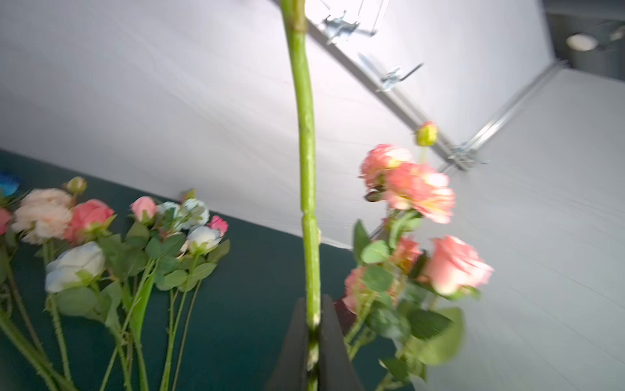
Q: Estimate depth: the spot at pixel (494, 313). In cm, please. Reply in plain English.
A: Approximately 62 centimeters.
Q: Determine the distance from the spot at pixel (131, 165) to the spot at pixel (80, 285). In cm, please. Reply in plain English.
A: I'd say 29 centimeters.
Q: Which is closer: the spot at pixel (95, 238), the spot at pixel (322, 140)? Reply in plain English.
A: The spot at pixel (95, 238) is in front.
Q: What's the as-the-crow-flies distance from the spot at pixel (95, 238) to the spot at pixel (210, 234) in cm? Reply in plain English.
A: They're about 21 centimeters apart.
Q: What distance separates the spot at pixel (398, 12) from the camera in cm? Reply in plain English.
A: That's 49 centimeters.
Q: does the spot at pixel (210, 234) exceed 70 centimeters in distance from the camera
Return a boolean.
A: False
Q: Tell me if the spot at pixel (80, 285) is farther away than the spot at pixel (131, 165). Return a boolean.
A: False
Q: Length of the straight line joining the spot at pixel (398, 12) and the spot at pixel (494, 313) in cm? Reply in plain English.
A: They're about 79 centimeters apart.
